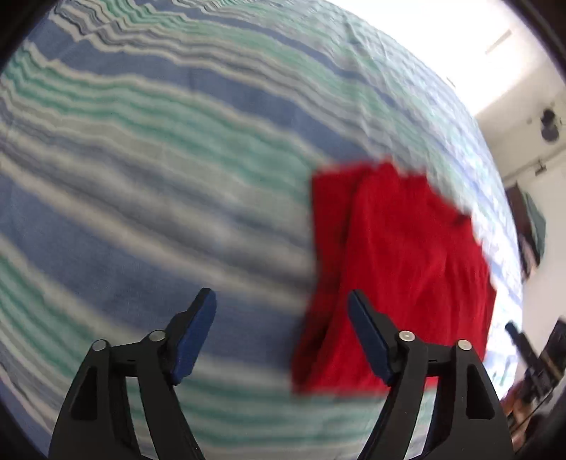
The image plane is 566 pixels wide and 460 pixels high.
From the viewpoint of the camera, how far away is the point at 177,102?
0.487 feet

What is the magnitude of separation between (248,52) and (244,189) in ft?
0.676

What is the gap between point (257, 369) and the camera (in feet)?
0.413

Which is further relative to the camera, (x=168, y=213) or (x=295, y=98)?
(x=295, y=98)

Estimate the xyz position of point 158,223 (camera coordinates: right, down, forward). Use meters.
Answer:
(-0.077, -0.009, 0.124)

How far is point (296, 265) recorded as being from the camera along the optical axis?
0.507 feet

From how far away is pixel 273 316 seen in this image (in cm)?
14.4

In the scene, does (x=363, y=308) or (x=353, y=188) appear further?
(x=353, y=188)

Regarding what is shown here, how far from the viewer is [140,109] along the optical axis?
13.3cm

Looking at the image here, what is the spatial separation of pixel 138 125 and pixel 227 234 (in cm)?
11.7

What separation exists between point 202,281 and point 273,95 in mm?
189

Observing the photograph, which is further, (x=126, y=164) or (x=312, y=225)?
(x=312, y=225)

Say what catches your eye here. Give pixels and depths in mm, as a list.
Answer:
- striped sheet (149, 184): 125 mm
- sweater (396, 269): 177 mm

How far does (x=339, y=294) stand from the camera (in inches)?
6.15

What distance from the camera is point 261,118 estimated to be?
0.177 meters

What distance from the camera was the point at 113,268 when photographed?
0.106 m

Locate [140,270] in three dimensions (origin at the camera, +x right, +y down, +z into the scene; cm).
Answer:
(-8.6, 2.1, 11.4)

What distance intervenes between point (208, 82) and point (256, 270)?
182 millimetres
